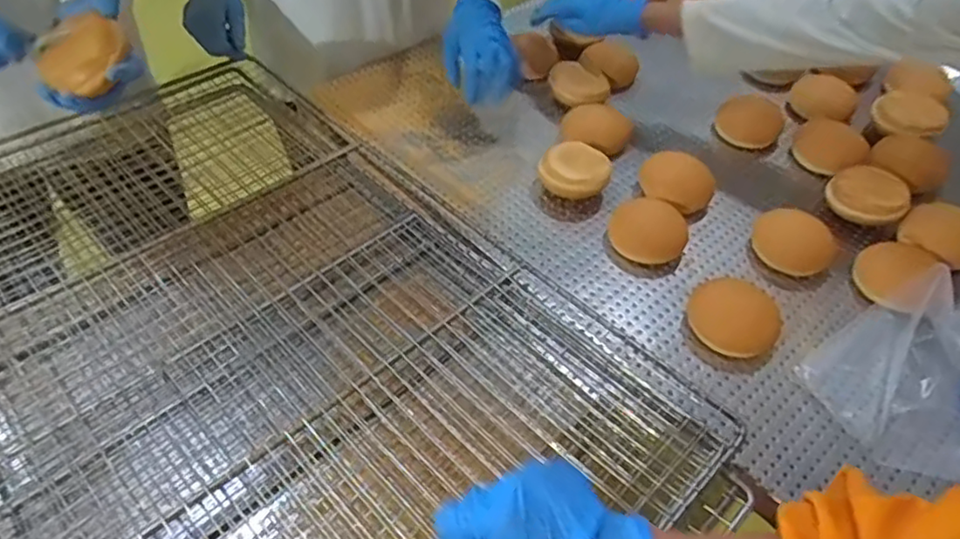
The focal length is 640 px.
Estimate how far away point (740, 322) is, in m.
0.710
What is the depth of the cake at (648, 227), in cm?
81.1
